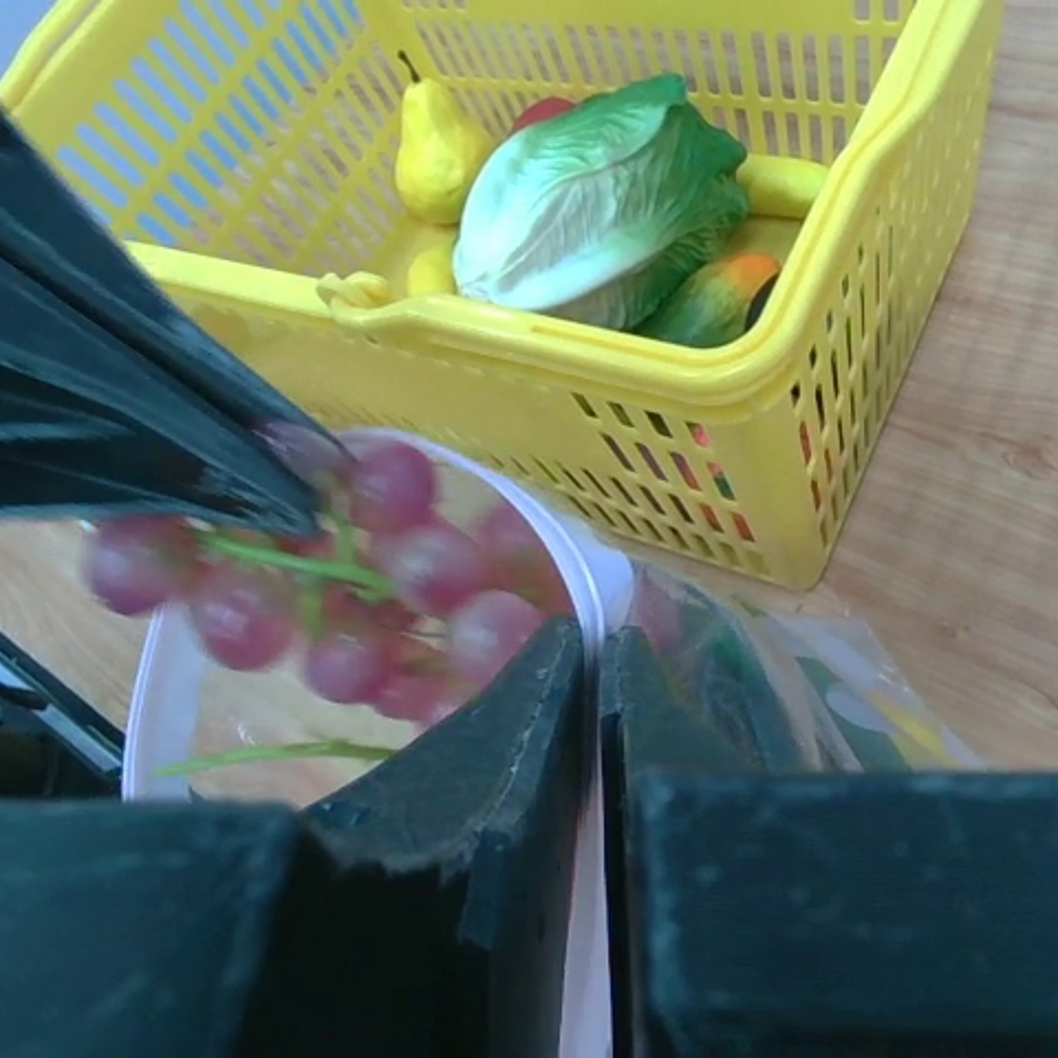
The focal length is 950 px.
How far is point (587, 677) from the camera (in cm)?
13.7
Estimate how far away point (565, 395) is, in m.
0.33
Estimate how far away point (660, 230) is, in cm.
47.8
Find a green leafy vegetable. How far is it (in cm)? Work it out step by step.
Location: (602, 210)
Edges: (525, 130), (668, 294)
Size in pixels = sqrt((668 - 525)**2 + (294 - 130)**2) = 218 px
Real size ~ 11.0 cm
Depth = focal length * real size / size in pixels = 950 * 11.0 / 218 = 47.9 cm
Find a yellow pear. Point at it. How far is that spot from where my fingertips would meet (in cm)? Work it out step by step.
Where the fingertips would meet: at (592, 638), depth ~ 14.9 cm
Yellow pear: at (448, 144), depth ~ 61.7 cm
Ahead = object depth - fingertip depth = 61.7 - 14.9 = 46.8 cm
Right of the fingertips ~ -11.3 cm
Down from the fingertips ~ -26.6 cm
Total distance = sqrt(ahead**2 + right**2 + down**2) = sqrt(46.8**2 + (-11.3)**2 + (-26.6)**2) = 55.0 cm
